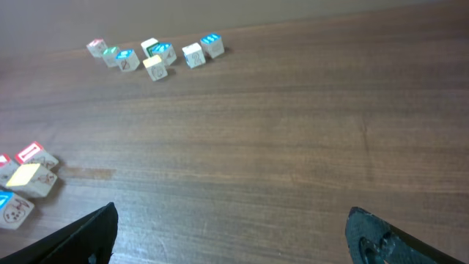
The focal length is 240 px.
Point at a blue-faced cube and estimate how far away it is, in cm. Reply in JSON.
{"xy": [127, 61], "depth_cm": 46.0}
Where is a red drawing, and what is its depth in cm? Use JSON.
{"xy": [15, 212], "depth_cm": 26.2}
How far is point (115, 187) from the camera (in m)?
0.28
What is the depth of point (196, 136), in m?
0.31
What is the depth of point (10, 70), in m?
0.61
